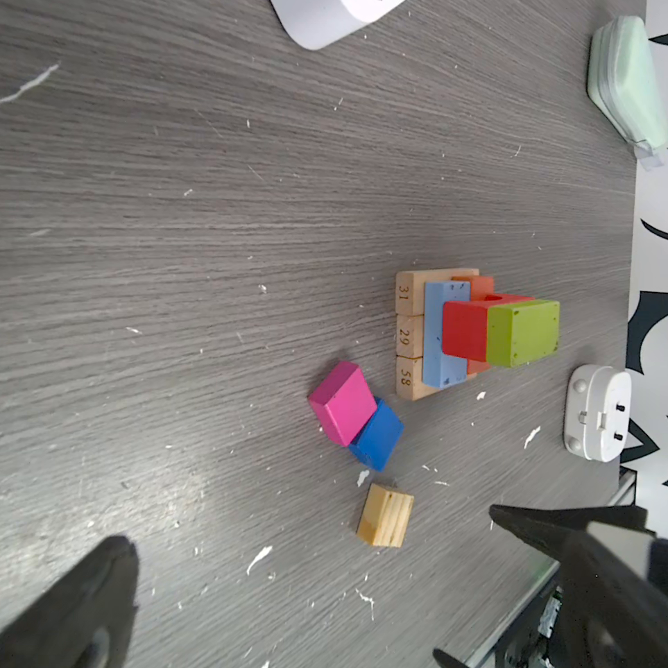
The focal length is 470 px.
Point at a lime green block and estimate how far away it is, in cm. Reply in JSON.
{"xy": [523, 323], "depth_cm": 25.5}
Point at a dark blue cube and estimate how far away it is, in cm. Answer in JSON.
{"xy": [384, 427], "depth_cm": 27.1}
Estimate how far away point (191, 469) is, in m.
0.203
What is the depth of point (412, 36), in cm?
28.7
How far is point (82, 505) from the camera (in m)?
0.174
